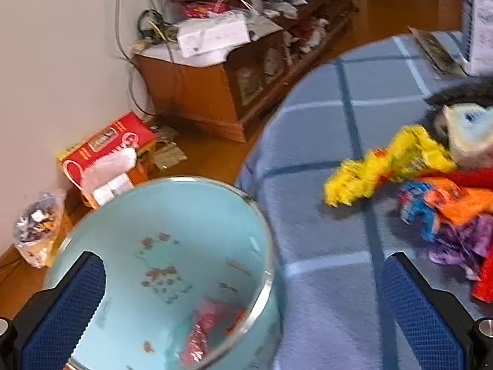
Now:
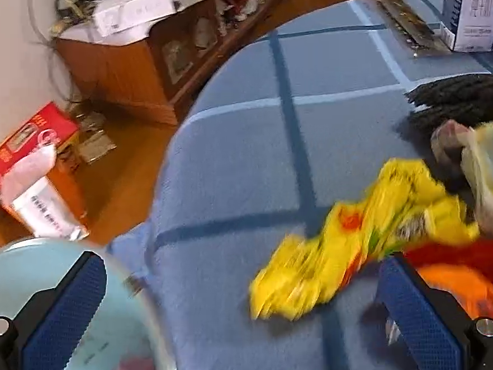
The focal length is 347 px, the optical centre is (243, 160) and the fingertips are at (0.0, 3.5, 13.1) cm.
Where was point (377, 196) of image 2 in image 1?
[395, 142]
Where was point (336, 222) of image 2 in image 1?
[371, 153]
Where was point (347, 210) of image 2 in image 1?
[379, 149]
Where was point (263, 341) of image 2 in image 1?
[329, 222]
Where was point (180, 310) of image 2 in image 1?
[278, 209]
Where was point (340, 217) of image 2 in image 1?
[374, 151]
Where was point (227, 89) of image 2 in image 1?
[307, 93]
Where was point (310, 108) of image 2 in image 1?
[362, 107]
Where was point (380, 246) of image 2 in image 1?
[397, 167]
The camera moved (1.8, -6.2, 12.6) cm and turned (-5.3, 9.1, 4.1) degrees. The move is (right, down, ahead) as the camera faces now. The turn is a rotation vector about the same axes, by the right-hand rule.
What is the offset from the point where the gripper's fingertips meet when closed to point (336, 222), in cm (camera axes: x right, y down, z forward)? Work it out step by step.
Same point in image 1: (371, 153)
Lens distortion: small
With the camera's turn undone = (371, 153) rotated by (5.3, -9.1, -4.1) degrees = (310, 115)
Disparity in y = 115 - 222 = -107 px
Pixels from centre = 115 - 160 = -45 px
Depth = (focal length * move down - pixels from centre * move ahead) / disparity = (347 * (-6.2) - (-45) * 12.6) / (-107) = (-2151.4 - (-567)) / (-107) = -1584.4 / (-107) = 14.8 cm
Right of the camera = (x - centre x) * depth / focal length = (336 - 243) * 14.8 / 347 = 4.0 cm
Down from the camera = (y - centre y) * depth / focal length = (222 - 160) * 14.8 / 347 = 2.6 cm
Offset = (right, down, depth) - fingertips = (4.0, 2.6, 14.8) - (0.0, 3.5, 13.1) = (4.0, -0.9, 1.7) cm
Is that point where the fingertips would close? no
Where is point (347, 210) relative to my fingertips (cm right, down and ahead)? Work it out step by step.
Same point in image 1: (379, 149)
Lens distortion: small
With the camera's turn undone = (379, 149) rotated by (5.3, -9.1, -4.1) degrees = (317, 110)
Disparity in y = 110 - 210 = -100 px
Pixels from centre = 110 - 160 = -50 px
Depth = (focal length * move down - pixels from centre * move ahead) / disparity = (347 * (-6.2) - (-50) * 12.6) / (-100) = (-2151.4 - (-630)) / (-100) = -1521.4 / (-100) = 15.2 cm
Right of the camera: about 4.8 cm
Down from the camera: about 2.3 cm
Offset = (right, down, depth) - fingertips = (4.8, 2.3, 15.2) - (0.0, 3.5, 13.1) = (4.8, -1.2, 2.1) cm
Is that point where the fingertips would close? no
